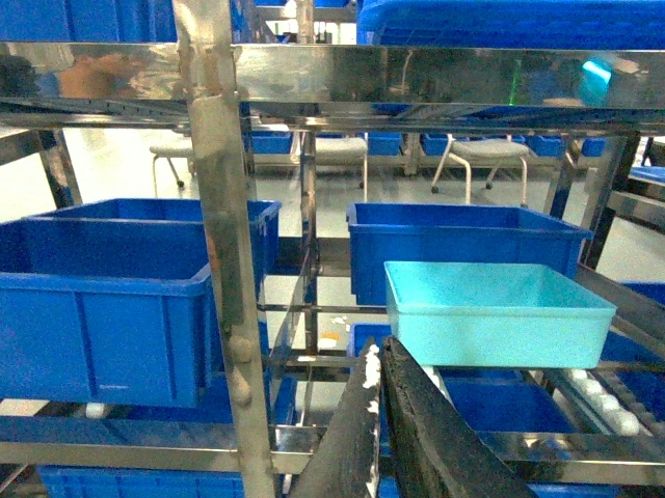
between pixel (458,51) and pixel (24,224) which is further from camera Pixel (24,224)
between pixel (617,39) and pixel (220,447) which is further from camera Pixel (220,447)
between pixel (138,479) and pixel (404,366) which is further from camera Pixel (138,479)
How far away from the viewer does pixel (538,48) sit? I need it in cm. 28.7 cm
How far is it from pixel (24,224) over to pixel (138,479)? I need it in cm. 52.3 cm
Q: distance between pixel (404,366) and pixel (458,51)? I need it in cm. 26.8 cm
